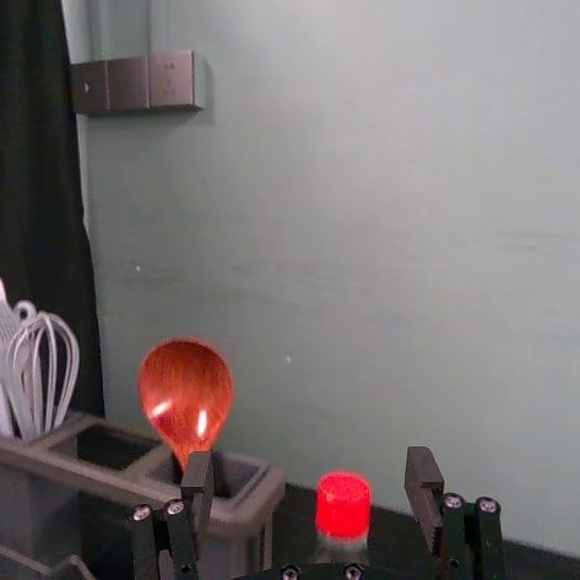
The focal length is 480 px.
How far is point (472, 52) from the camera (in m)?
0.676
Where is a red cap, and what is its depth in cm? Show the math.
Location: (343, 491)
Edge pixels: (343, 471), (343, 537)
Apparent size = 537 - 471 = 66 px
Physical size: about 3.4 cm
Distance from the camera = focal length * physical size / apparent size = 480 * 3.4 / 66 = 24.7 cm
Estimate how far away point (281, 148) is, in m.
0.807
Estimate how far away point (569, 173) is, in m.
0.659
